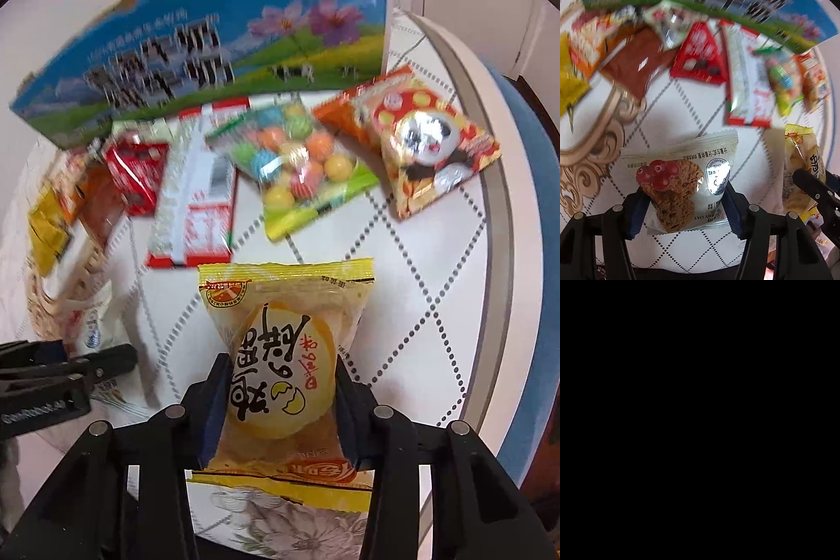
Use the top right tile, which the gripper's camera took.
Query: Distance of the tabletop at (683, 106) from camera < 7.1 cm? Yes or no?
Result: No
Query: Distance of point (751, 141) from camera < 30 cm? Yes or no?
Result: Yes
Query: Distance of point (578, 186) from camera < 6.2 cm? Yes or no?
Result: No
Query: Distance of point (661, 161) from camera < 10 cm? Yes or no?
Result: Yes
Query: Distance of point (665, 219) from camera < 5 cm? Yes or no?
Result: No
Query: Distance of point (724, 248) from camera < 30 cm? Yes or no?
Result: Yes
